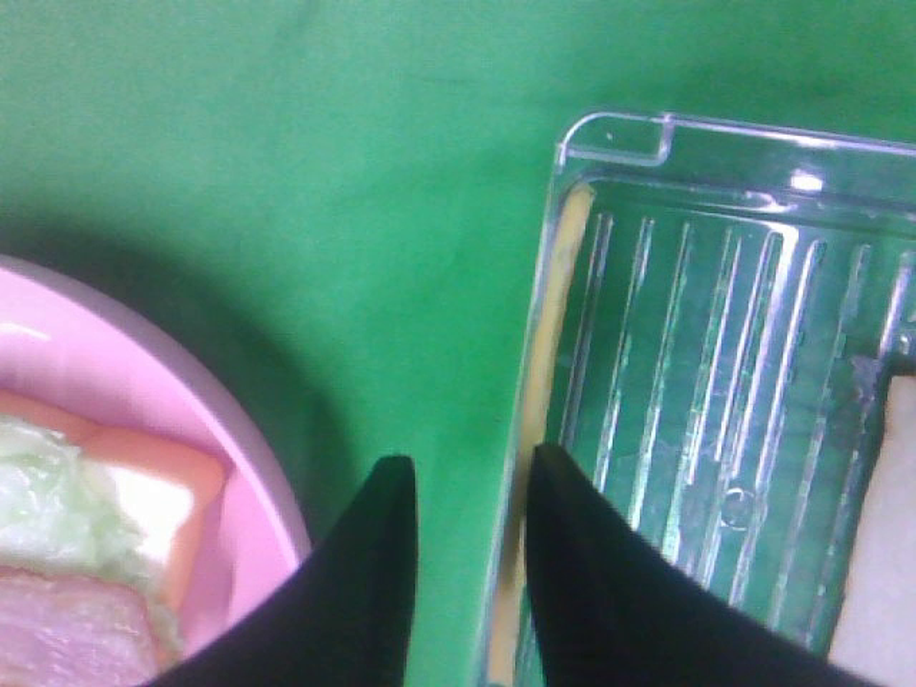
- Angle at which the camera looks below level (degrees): 77°
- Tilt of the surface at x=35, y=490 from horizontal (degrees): 6°
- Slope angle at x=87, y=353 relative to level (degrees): 8°
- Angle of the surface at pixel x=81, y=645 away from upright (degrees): 77°
